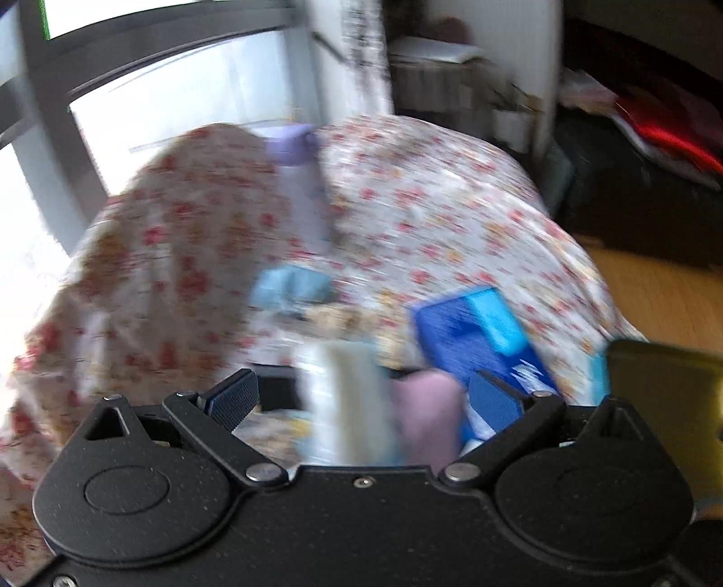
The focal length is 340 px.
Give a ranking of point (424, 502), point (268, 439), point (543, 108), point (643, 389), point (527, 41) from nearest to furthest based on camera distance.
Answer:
point (424, 502) → point (268, 439) → point (643, 389) → point (527, 41) → point (543, 108)

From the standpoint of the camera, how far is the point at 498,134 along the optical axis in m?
0.977

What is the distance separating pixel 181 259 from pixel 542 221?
1.610 ft

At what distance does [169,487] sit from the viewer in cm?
4.9

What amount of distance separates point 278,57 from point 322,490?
145.6 cm

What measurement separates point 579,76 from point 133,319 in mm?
1547

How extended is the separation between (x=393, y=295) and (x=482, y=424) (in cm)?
20.6

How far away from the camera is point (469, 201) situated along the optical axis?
1.691 feet

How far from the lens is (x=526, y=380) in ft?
0.796

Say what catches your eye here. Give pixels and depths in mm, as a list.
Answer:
- blue Tempo tissue pack [475, 330]: 283 mm
- light blue cloth [289, 287]: 370 mm
- floral tablecloth [407, 199]: 533 mm
- white sponge pack [348, 384]: 194 mm
- pink cloth [427, 407]: 219 mm
- purple bottle [301, 181]: 392 mm

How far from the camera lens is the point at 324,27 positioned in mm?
940

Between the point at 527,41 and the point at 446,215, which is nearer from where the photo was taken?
the point at 446,215

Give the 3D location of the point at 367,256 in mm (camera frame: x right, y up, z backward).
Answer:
(3, 51, -453)

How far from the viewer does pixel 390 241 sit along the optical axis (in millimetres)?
468

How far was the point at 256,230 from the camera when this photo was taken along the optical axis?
450mm

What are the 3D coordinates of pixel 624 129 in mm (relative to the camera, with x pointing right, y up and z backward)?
(863, 549, -770)

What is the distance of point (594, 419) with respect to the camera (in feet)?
0.237
